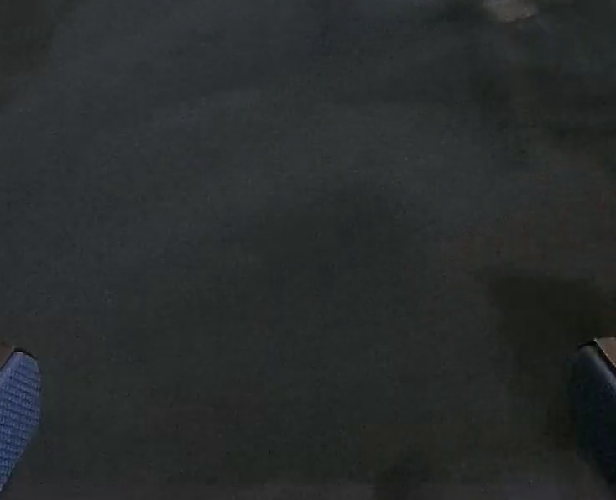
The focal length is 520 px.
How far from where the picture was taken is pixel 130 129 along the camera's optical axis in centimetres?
17.8

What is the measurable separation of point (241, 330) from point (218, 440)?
3.1 centimetres

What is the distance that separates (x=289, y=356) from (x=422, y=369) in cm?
3.6

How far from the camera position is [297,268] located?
0.158 metres

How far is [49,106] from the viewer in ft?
0.585

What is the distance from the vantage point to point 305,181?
172mm

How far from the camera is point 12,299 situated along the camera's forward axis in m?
0.144

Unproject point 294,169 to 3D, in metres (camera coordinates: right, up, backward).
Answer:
(-0.004, 0.025, -0.174)

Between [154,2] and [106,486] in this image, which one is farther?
[154,2]

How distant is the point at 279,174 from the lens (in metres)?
0.173

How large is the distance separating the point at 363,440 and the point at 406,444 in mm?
11

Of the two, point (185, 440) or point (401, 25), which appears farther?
point (401, 25)

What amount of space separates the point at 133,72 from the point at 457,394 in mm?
154

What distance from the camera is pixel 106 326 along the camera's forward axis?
0.146 metres

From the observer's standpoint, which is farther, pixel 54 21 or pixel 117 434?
pixel 54 21

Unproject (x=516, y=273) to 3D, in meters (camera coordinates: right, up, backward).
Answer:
(0.063, -0.008, -0.161)

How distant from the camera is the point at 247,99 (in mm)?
189
